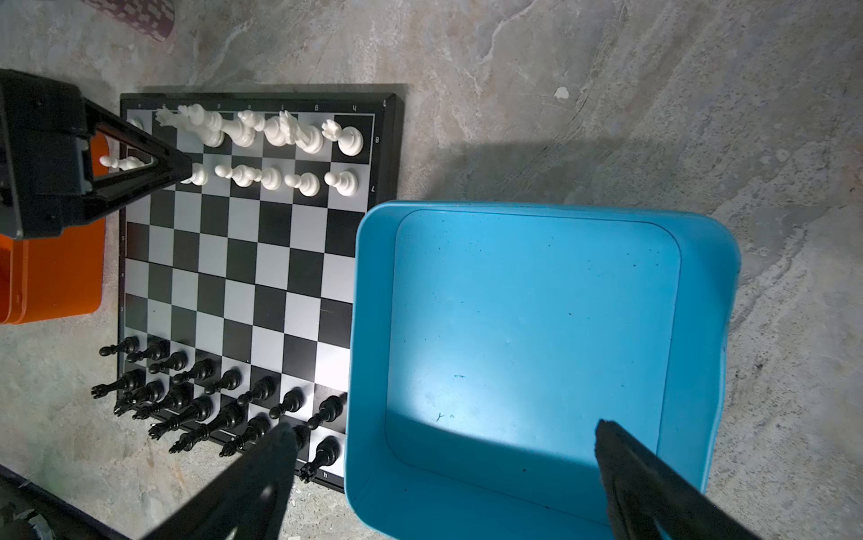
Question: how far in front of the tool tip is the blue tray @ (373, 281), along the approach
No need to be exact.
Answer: ~11 centimetres

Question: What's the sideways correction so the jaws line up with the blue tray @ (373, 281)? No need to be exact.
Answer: left: 4 centimetres

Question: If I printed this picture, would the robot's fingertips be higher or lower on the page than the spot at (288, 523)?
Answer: higher

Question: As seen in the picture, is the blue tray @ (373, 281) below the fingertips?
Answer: no

